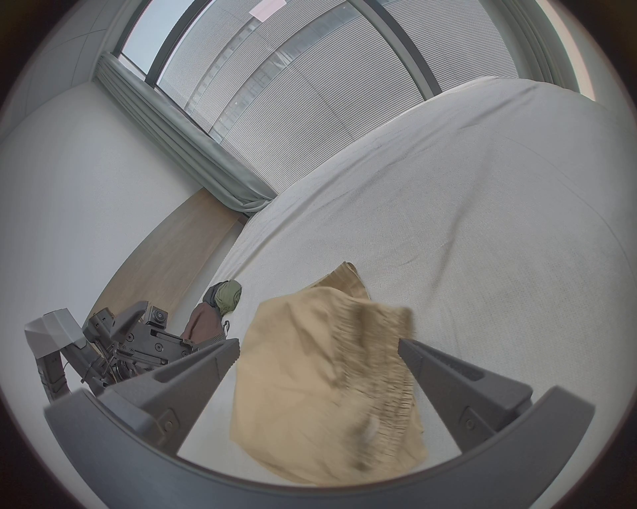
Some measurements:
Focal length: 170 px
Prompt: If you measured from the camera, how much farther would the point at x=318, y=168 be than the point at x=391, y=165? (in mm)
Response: 592 mm

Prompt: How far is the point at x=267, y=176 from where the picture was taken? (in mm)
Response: 1250 mm

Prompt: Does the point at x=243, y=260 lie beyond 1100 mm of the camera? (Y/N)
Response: N

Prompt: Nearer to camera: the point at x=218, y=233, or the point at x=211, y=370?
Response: the point at x=211, y=370

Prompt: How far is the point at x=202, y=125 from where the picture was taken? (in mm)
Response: 990 mm

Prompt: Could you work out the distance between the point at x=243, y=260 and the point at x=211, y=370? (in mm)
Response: 688 mm

